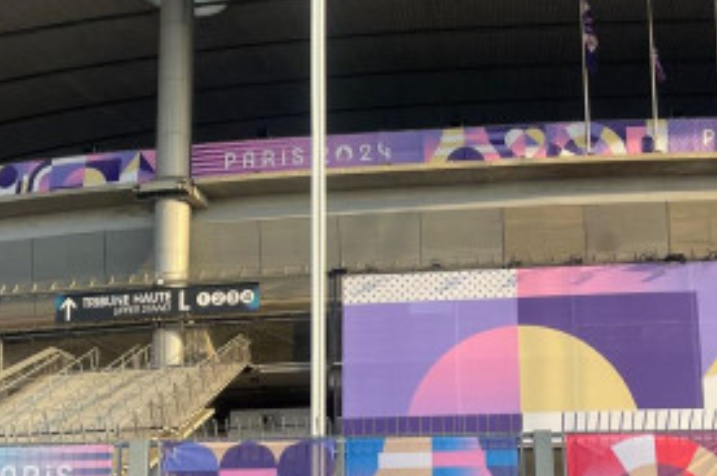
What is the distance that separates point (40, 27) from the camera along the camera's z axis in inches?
1481

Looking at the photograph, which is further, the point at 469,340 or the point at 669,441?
the point at 469,340

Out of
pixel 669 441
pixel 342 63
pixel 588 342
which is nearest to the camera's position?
pixel 669 441

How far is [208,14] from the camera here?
35.7 m

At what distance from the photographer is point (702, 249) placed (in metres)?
29.6

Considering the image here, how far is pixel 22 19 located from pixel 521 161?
1810 centimetres

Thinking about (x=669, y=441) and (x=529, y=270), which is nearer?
(x=669, y=441)

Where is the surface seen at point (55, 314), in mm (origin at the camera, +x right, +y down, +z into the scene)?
(-8908, 2286, 31406)

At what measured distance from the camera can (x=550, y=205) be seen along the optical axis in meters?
30.5

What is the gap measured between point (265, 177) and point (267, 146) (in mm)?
992

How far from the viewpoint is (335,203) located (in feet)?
104

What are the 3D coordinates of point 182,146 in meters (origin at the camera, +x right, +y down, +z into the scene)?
(-5.22, -2.69, 32.13)

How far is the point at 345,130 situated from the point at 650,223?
19.0 m

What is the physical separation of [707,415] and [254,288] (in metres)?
12.9

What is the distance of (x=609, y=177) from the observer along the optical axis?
3066 centimetres

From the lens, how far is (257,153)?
3182 cm

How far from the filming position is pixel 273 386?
112ft

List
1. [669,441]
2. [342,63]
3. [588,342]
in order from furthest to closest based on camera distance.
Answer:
[342,63]
[588,342]
[669,441]

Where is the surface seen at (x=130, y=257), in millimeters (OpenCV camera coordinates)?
(-6977, 637, 32810)

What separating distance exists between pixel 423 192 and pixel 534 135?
3630 millimetres

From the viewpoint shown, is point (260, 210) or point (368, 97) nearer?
point (260, 210)

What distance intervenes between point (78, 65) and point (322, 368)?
93.4ft

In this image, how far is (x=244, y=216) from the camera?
3225cm
